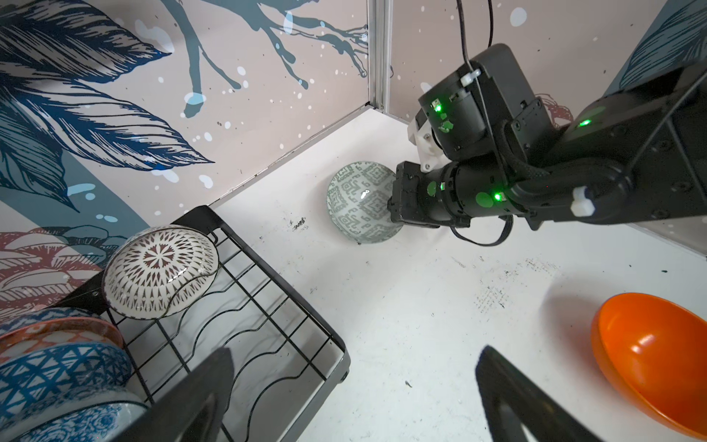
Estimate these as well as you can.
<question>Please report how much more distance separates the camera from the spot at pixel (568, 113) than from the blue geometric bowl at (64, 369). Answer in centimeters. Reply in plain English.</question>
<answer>The additional distance from the camera to the spot at pixel (568, 113), beyond the blue geometric bowl at (64, 369), is 19.6 cm.</answer>
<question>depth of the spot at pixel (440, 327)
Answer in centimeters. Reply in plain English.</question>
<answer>In this image, the depth of the spot at pixel (440, 327) is roughly 30.3 cm.</answer>
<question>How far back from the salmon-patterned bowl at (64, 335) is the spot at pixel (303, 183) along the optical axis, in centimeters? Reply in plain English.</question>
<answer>The spot at pixel (303, 183) sits deeper in the scene than the salmon-patterned bowl at (64, 335), by 24.5 cm.</answer>
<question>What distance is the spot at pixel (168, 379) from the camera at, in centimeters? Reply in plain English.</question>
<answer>The depth of the spot at pixel (168, 379) is 26.8 cm.</answer>
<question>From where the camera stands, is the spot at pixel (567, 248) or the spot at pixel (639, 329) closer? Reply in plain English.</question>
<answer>In this photo, of the spot at pixel (567, 248) and the spot at pixel (639, 329), the one closer to the camera is the spot at pixel (639, 329).</answer>
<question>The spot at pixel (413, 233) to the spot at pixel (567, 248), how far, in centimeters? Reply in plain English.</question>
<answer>The vector from the spot at pixel (413, 233) to the spot at pixel (567, 248) has a length of 21.5 cm.</answer>
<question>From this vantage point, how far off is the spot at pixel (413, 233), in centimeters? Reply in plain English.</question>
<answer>From where the picture was taken, the spot at pixel (413, 233) is about 38.8 cm away.</answer>
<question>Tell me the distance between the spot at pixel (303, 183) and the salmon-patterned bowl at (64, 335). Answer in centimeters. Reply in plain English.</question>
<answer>Measured in 3D, the distance from the spot at pixel (303, 183) to the salmon-patterned bowl at (64, 335) is 33.9 cm.</answer>
